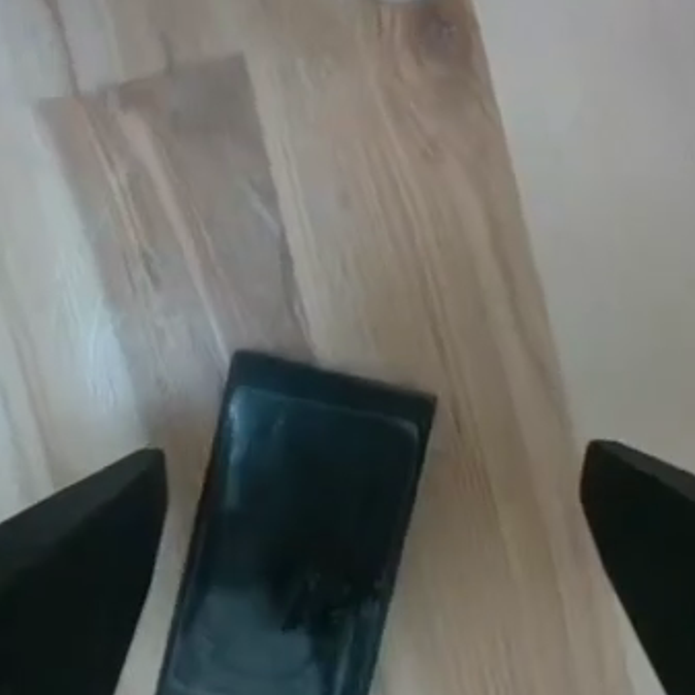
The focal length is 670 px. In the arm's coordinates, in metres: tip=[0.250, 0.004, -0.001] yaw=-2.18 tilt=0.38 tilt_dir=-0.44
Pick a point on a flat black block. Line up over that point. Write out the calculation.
Flat black block: pixel (302, 531)
Going straight down, the gripper lands at: (384, 468)
Gap right in the picture ≈ -0.014 m
Gap up in the picture ≈ -0.010 m
Picture right, in the arm's axes = (cos(yaw), sin(yaw)) = (cos(-2.18), sin(-2.18)) = (-0.572, -0.820)
Picture up, in the arm's axes = (-sin(yaw), cos(yaw)) = (0.820, -0.572)
Move = gap right · picture right + gap up · picture up = -0.014 · (-0.572, -0.820) + (-0.010) · (0.820, -0.572) = (0.000, 0.017) m
New position = tip + move = (0.250, 0.004) + (0.000, 0.017) = (0.250, 0.021) m
Length of the move = √(0.000² + 0.017²) = 0.017 m
Lined up before the move (within 0.02 m)? 0.017 < 0.02, so yes
